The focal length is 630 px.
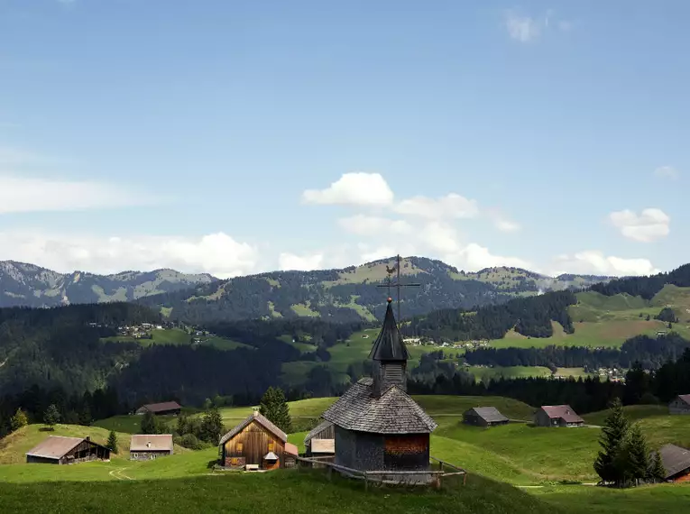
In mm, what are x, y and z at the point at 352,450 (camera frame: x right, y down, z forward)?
(523, 14035, 45969)

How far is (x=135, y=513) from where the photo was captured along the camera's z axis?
33469 mm

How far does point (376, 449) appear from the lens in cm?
4441

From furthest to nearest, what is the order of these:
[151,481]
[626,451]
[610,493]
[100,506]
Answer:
[626,451], [610,493], [151,481], [100,506]

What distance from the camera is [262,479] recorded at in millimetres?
43469

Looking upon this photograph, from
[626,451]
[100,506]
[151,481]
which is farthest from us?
[626,451]

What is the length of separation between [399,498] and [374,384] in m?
9.99

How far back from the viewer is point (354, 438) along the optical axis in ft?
149

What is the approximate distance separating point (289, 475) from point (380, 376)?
380 inches

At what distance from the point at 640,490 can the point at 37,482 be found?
58.3 m

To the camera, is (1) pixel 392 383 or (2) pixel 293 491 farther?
(1) pixel 392 383

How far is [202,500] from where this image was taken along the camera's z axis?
36.9 metres

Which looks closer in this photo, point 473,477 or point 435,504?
point 435,504

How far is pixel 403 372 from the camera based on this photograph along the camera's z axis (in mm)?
48344

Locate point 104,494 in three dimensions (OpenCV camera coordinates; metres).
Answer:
(-14.53, 14.33, 38.22)

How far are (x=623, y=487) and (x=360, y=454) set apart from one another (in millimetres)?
44315

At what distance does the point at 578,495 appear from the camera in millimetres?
63531

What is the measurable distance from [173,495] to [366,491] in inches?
472

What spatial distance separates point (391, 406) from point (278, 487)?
9878 mm

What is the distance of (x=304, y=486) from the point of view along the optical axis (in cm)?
4128

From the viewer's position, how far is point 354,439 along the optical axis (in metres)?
45.7

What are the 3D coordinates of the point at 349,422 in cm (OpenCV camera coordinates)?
(33, 1199, 4591)
